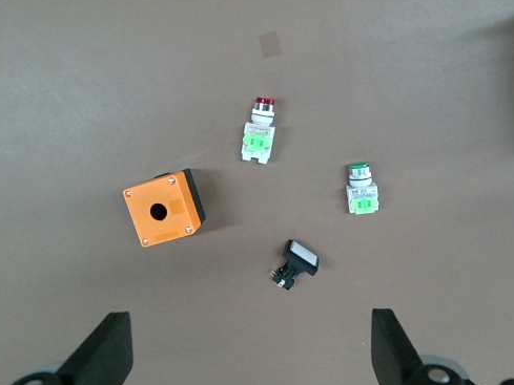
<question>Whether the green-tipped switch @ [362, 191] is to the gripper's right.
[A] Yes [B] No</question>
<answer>A</answer>
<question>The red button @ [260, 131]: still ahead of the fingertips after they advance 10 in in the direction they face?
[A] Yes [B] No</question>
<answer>A</answer>
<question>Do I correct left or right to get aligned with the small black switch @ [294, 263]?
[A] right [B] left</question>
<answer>A</answer>
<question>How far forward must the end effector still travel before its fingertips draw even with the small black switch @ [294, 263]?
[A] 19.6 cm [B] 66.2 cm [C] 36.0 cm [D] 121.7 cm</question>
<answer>C</answer>
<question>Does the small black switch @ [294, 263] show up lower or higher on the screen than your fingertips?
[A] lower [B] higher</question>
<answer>B</answer>
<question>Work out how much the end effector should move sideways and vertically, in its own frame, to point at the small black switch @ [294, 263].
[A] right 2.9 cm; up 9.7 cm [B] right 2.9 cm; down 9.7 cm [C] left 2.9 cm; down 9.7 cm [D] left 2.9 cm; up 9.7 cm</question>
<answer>B</answer>
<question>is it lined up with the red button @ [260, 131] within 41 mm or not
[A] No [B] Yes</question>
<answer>A</answer>
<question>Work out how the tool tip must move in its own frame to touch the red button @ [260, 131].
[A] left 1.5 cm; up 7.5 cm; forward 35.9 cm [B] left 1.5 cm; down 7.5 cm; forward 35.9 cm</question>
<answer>A</answer>
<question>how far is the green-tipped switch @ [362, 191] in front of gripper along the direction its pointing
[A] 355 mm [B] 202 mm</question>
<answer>A</answer>
